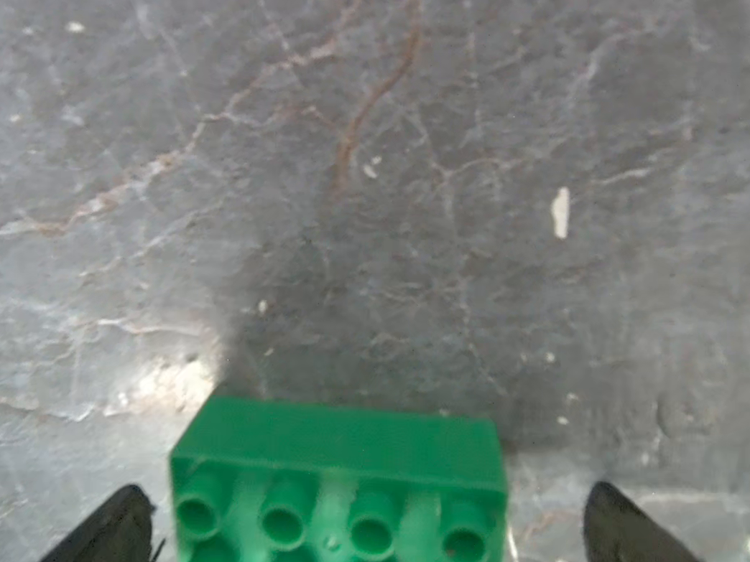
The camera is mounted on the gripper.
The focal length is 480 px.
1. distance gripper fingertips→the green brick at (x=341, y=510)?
0.4 inches
